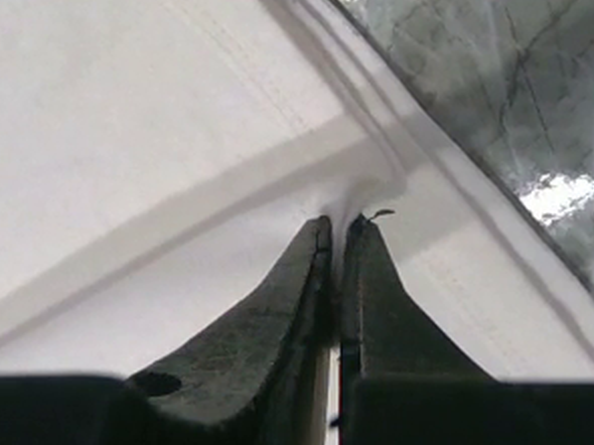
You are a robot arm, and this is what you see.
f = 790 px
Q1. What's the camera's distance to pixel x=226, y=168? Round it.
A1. Estimated at 18cm.

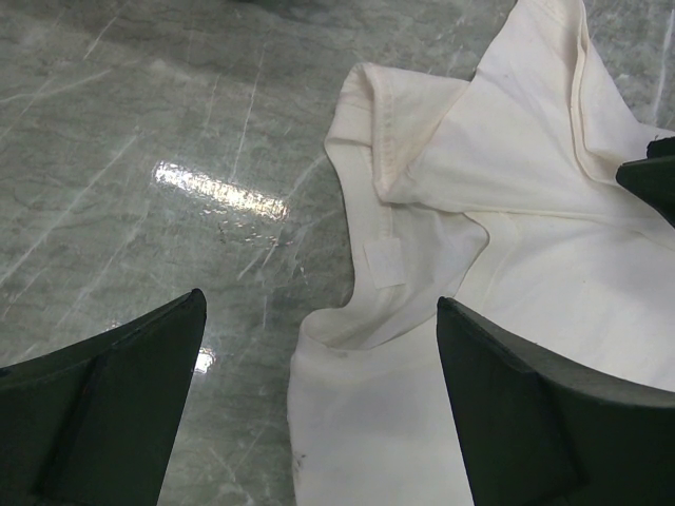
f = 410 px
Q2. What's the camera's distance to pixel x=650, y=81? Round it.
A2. Estimated at 31cm.

